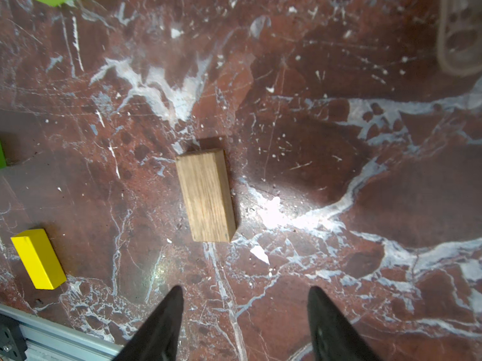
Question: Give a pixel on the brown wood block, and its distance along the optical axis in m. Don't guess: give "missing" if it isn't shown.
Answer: 205,195, 0.142 m

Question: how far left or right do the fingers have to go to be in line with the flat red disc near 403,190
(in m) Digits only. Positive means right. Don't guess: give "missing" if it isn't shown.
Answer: missing

